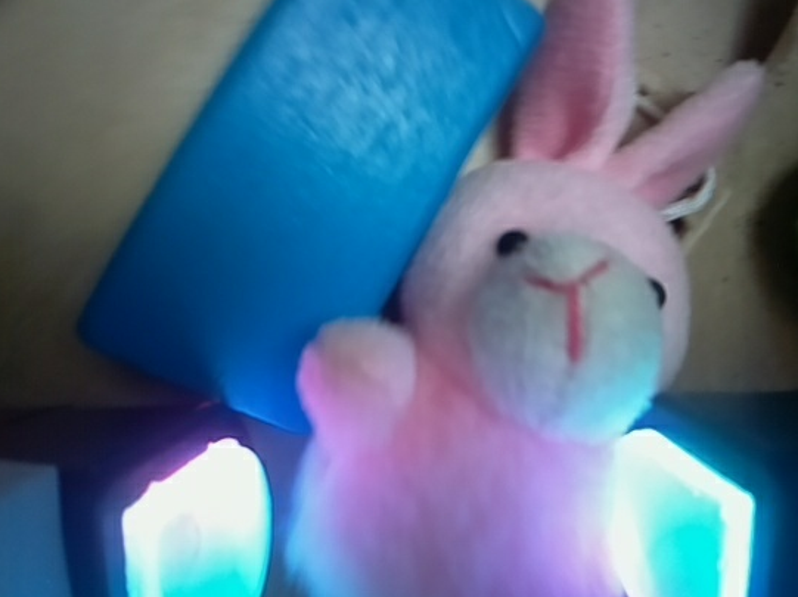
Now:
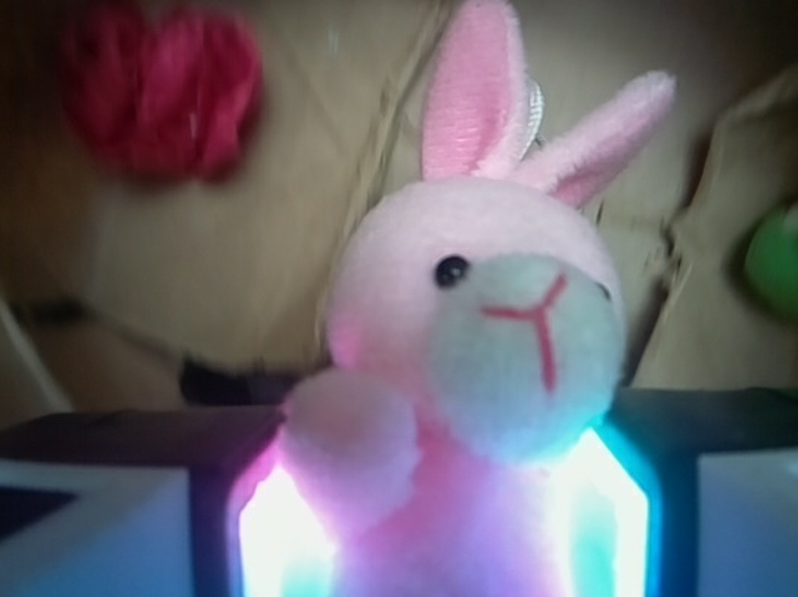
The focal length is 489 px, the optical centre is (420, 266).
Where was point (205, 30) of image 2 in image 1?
out of view
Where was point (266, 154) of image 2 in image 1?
out of view
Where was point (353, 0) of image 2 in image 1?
out of view
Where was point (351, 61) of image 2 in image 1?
out of view
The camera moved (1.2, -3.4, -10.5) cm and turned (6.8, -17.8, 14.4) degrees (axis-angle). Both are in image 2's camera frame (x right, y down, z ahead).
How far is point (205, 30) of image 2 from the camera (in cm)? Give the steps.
Same point in image 1: out of view, so can't triangulate
Estimated depth ≈ 13.6 cm
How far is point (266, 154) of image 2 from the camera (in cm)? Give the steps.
Same point in image 1: out of view, so can't triangulate
Estimated depth ≈ 16.2 cm
